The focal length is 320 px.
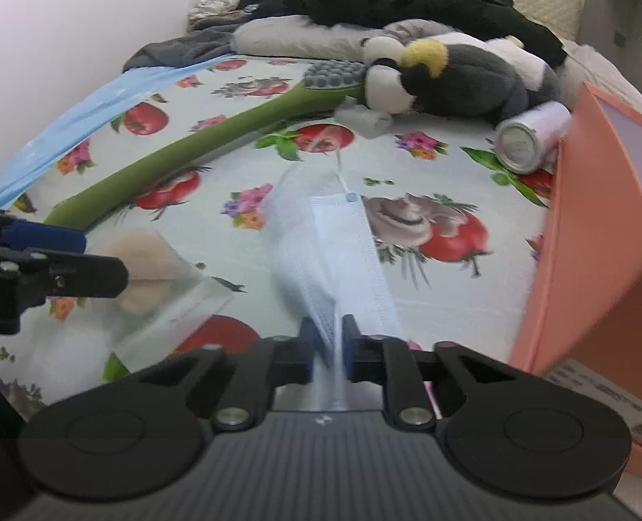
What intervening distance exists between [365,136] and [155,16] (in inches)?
64.22

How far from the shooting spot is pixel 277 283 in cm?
19.3

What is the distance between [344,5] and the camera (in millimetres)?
509

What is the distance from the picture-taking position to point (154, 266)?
17.7 centimetres

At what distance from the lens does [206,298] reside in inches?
7.31

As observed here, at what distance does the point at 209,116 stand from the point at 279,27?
40.3 cm

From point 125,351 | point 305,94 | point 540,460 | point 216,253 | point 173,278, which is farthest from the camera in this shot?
point 305,94

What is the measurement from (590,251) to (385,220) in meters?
0.152

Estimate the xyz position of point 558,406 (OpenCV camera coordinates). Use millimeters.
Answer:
(57, 36, 53)

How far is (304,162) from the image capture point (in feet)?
0.934

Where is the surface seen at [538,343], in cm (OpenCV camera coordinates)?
(10.3, 4.0, 11.9)

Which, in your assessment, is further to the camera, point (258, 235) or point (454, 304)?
point (258, 235)

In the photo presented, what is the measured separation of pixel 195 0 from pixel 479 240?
1968 mm

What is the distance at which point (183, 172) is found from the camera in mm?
281

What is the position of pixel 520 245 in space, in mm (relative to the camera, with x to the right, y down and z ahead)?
(157, -11, 212)

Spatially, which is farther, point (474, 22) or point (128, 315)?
point (474, 22)

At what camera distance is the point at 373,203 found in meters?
0.244

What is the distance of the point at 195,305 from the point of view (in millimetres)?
182

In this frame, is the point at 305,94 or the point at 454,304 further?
the point at 305,94

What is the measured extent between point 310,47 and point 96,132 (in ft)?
1.441

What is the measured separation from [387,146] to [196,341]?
254mm

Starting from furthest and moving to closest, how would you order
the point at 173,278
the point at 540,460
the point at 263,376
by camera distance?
1. the point at 173,278
2. the point at 263,376
3. the point at 540,460

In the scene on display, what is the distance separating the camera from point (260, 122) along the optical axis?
1.031 ft
